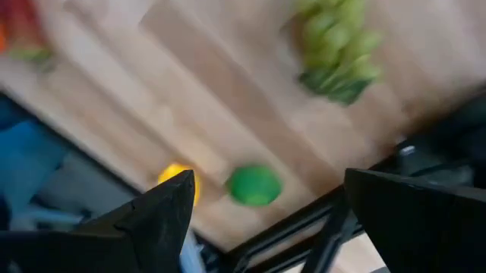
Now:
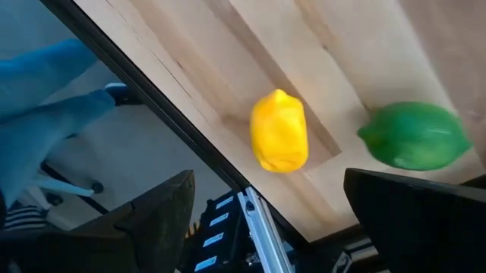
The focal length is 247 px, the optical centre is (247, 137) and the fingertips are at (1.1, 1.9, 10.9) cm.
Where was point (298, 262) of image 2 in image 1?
[218, 269]
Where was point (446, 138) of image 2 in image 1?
[267, 188]
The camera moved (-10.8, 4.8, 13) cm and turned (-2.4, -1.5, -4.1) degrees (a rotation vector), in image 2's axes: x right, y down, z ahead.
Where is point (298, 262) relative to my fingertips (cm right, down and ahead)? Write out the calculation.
In image 1: (218, 269)
Lens distortion: small
Corrected for the turn = (218, 269) rotated by (2.4, 1.5, 4.1) degrees = (216, 253)
Parallax in x = 216 - 298 = -82 px
Pixels from centre = 216 - 247 = -31 px
Depth = (focal length * move right - pixels from centre * move ahead) / parallax = (247 * (-10.8) - (-31) * 13) / (-82) = (-2667.6 - (-403)) / (-82) = -2264.6 / (-82) = 27.6 cm
Right of the camera: about 5.8 cm
Down from the camera: about 14.1 cm
Offset = (right, down, depth) - fingertips = (5.8, 14.1, 27.6) - (1.1, 1.9, 10.9) = (4.7, 12.2, 16.7) cm
Between the fingers? no
